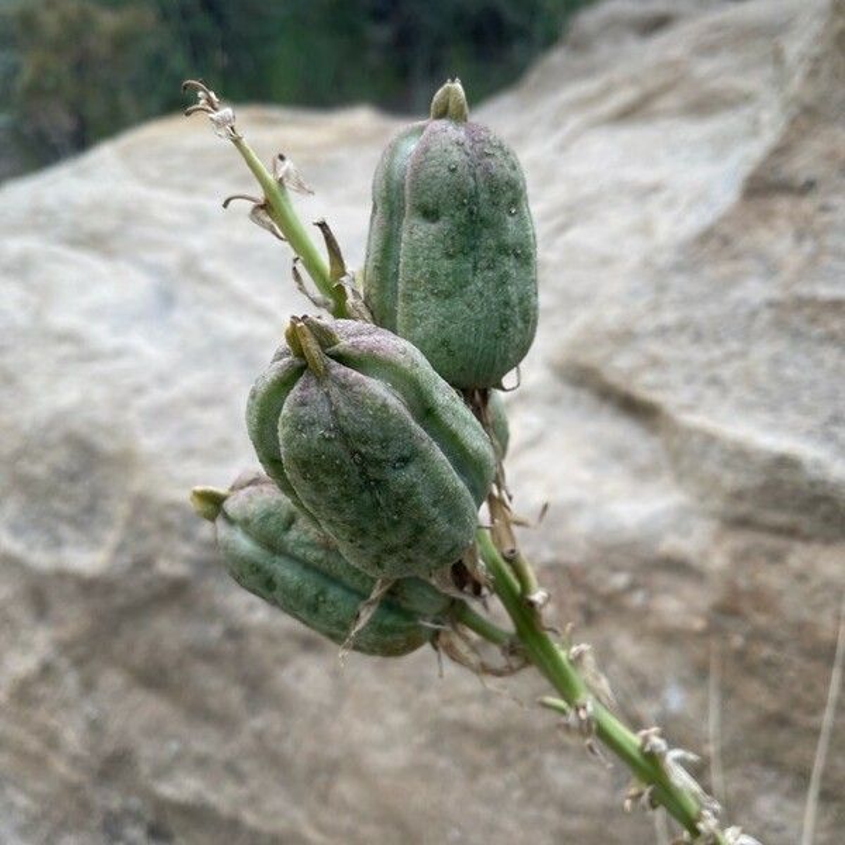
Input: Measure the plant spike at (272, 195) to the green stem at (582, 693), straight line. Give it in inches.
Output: 4.0 in
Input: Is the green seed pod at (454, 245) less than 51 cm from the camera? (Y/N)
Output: Y
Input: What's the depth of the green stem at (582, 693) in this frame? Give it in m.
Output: 0.295 m
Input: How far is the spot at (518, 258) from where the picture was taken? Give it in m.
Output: 0.277 m
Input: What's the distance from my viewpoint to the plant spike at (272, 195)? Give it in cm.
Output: 27.2 cm
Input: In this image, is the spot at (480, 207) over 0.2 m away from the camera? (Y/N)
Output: Y
